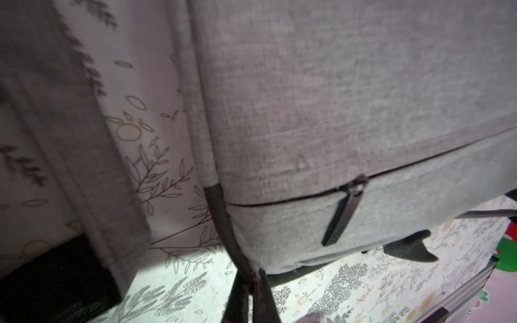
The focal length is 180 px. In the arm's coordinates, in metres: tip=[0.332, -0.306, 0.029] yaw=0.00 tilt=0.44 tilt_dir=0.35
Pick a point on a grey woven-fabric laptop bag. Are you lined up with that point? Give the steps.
Grey woven-fabric laptop bag: at (350, 103)
Going straight down, the gripper lands at: (245, 245)
Error right in the image ≈ 0.026 m
Error up in the image ≈ 0.076 m
Image right, in the arm's axes = (cos(yaw), sin(yaw)) = (cos(0.00), sin(0.00)) = (1.000, 0.000)
Image up, in the arm's axes = (-sin(yaw), cos(yaw)) = (0.000, 1.000)
Move = error right · image right + error up · image up = 0.026 · (1.000, 0.000) + 0.076 · (0.000, 1.000) = (0.026, 0.076) m
Target = tip + move = (0.332, -0.306) + (0.026, 0.076) = (0.358, -0.230) m
Distance to move = √(0.026² + 0.076²) = 0.080 m
Lined up (within 0.02 m)? 0.080 ≥ 0.02, so no
